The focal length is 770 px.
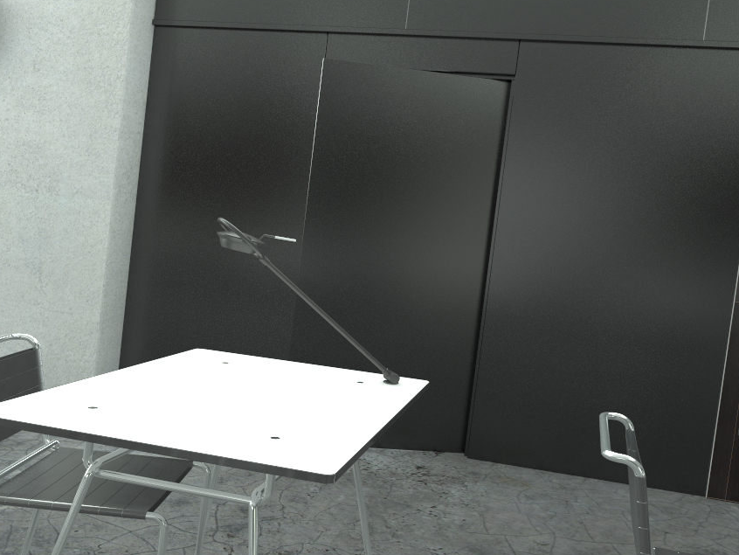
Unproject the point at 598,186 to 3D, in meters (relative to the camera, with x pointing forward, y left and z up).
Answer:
(3.50, -1.05, 0.41)

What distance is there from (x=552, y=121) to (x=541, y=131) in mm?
70

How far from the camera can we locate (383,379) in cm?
208

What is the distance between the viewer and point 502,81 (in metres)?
3.66

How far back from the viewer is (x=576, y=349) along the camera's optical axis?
3.55 meters

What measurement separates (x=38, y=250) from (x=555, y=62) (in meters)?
2.72

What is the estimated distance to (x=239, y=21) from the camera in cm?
391

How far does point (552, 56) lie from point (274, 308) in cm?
181

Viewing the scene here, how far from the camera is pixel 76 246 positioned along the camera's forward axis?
393 centimetres

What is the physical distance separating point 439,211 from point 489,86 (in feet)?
2.10

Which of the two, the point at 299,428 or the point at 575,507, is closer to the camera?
the point at 299,428

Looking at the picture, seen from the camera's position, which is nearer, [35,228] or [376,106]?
[376,106]

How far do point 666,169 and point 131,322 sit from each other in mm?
2767

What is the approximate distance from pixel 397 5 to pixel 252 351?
73.0 inches

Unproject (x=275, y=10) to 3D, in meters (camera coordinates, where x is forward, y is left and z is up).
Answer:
(3.86, 0.47, 1.33)

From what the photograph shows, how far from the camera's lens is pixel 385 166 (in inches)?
143

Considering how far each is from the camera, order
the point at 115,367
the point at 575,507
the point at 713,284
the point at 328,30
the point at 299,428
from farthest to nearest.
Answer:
1. the point at 115,367
2. the point at 328,30
3. the point at 713,284
4. the point at 575,507
5. the point at 299,428

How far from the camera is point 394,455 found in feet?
12.0

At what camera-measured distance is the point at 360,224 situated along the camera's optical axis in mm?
3628

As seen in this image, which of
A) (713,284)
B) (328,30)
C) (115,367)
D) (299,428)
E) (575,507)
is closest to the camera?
(299,428)

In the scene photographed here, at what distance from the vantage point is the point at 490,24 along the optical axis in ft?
11.8

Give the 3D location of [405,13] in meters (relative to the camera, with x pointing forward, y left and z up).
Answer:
(3.70, -0.17, 1.27)

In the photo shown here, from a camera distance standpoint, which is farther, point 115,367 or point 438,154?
point 115,367
